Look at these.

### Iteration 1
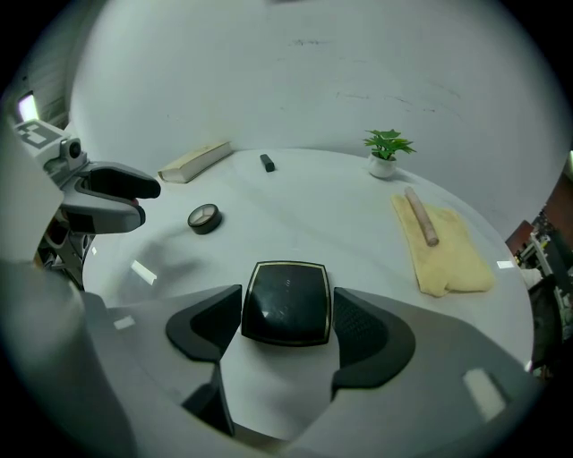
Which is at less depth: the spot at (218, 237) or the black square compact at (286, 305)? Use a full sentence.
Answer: The spot at (218, 237) and the black square compact at (286, 305) differ in depth, and the closer of them is the black square compact at (286, 305).
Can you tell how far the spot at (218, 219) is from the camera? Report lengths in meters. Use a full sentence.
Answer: From where the picture was taken, the spot at (218, 219) is about 0.185 metres away.

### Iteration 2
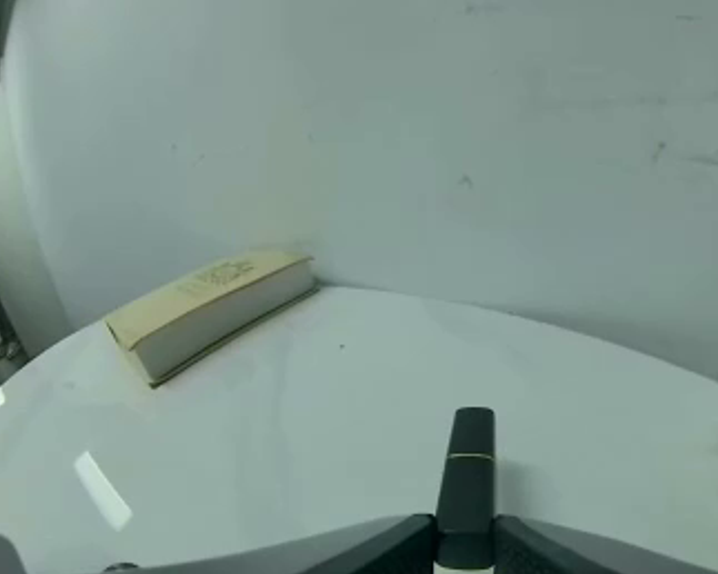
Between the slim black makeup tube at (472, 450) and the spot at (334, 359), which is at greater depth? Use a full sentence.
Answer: Comparing the slim black makeup tube at (472, 450) with the spot at (334, 359), the object at greater depth is the spot at (334, 359).
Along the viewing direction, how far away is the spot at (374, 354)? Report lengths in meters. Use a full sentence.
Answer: The spot at (374, 354) is at a depth of 0.287 metres.
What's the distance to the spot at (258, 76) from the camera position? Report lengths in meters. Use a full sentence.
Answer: The depth of the spot at (258, 76) is 0.394 metres.

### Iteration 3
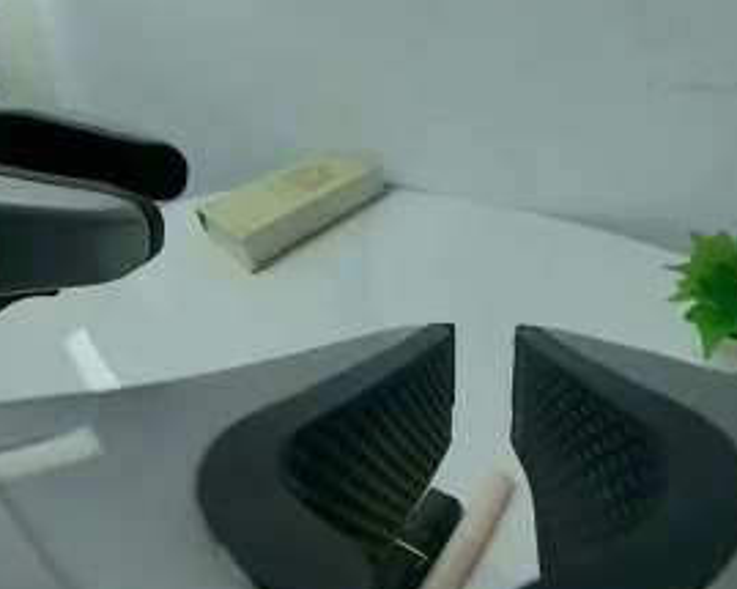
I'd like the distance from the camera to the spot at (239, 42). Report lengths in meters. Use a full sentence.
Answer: From the viewpoint of this photo, the spot at (239, 42) is 0.659 metres away.
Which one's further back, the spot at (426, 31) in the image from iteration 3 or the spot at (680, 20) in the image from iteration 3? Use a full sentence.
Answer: Of the spot at (426, 31) in the image from iteration 3 and the spot at (680, 20) in the image from iteration 3, the one farther from the camera is the spot at (426, 31) in the image from iteration 3.
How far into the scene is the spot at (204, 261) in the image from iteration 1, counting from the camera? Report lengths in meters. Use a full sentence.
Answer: As far as I can tell, the spot at (204, 261) in the image from iteration 1 is 0.146 metres from the camera.
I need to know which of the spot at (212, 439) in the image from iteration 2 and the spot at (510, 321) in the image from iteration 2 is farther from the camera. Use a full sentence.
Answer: Out of the spot at (212, 439) in the image from iteration 2 and the spot at (510, 321) in the image from iteration 2, the one further from the camera is the spot at (510, 321) in the image from iteration 2.
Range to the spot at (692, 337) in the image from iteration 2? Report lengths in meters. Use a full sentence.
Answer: The camera is separated from the spot at (692, 337) in the image from iteration 2 by 0.198 metres.
